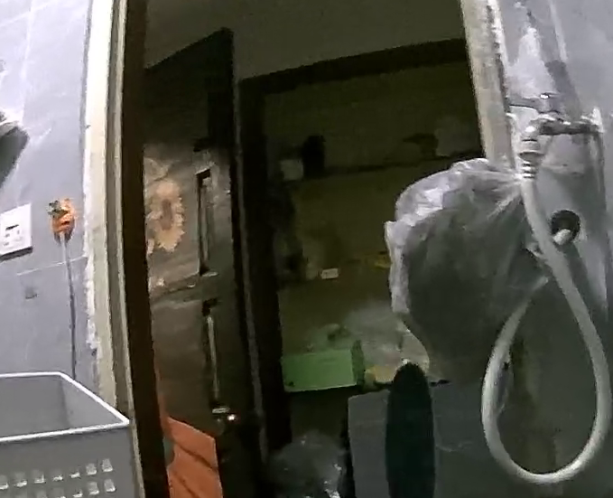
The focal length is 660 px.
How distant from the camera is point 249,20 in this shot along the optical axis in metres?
2.351

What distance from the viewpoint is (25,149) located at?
1.286m

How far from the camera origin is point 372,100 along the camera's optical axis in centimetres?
253.1

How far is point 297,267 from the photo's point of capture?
2.400 m

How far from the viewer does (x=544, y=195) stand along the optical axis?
87.2 centimetres

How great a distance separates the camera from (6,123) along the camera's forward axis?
126.4cm

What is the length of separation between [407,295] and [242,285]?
1164mm

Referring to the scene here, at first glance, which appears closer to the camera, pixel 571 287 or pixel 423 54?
pixel 571 287

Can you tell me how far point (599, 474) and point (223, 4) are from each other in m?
1.959

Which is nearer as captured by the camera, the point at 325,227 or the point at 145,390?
the point at 145,390

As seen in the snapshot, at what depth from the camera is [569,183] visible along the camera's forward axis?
2.971 ft

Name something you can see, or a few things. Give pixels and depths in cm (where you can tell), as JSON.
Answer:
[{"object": "looped hose", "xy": [549, 395], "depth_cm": 90.7}, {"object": "open doorway", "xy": [311, 227], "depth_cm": 244.2}, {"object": "slim metal utensil", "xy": [410, 461]}]

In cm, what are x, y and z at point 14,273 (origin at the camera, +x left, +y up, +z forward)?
(57.5, -2.3, 123.8)

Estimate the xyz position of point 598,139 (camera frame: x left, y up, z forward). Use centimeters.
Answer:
(-38.3, 16.1, 84.0)

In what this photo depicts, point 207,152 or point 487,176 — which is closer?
point 487,176

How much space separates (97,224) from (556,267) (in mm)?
811

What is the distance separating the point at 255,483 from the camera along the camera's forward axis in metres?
1.844

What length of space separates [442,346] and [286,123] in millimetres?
1843
